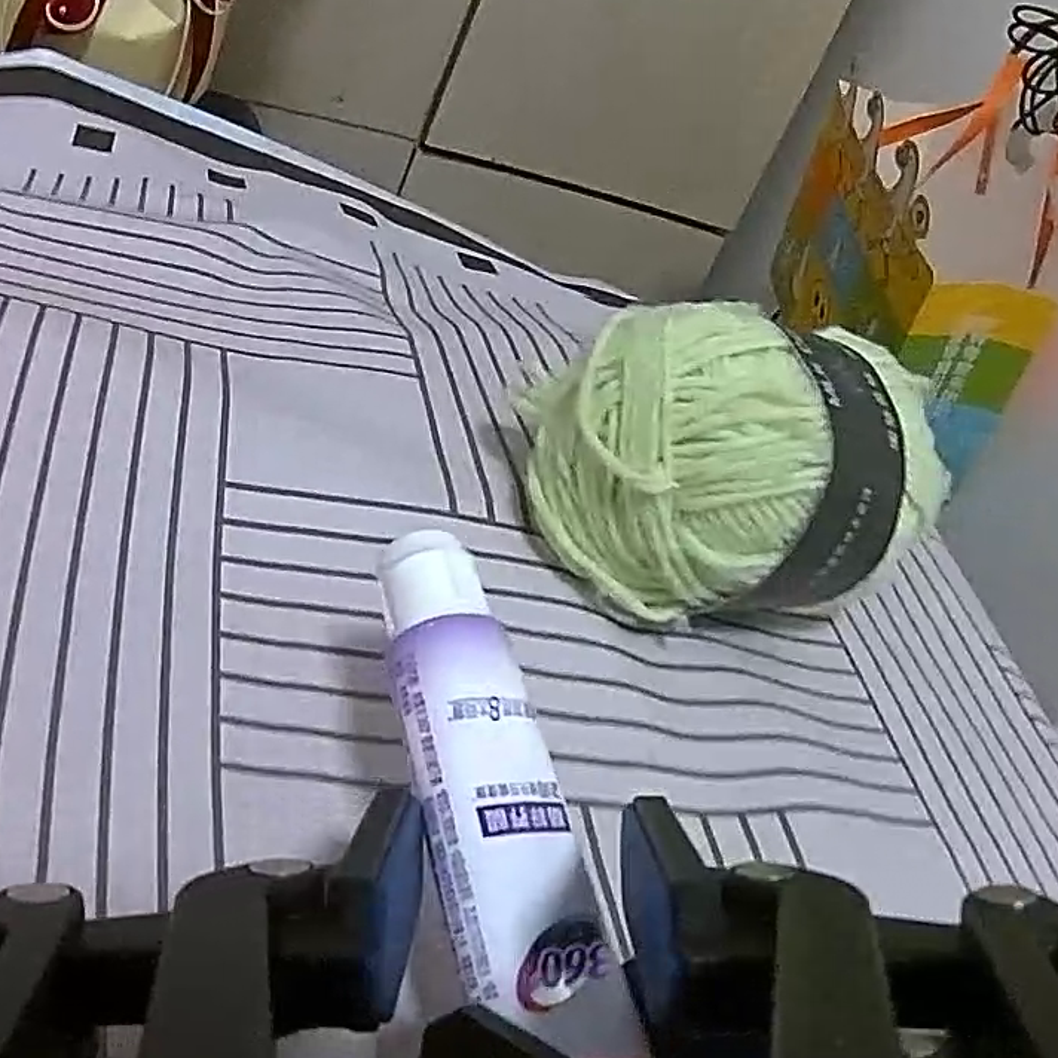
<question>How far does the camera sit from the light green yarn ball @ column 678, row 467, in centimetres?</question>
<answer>Its depth is about 24.6 cm.</answer>
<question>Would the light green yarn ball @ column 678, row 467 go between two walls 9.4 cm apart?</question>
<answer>yes</answer>
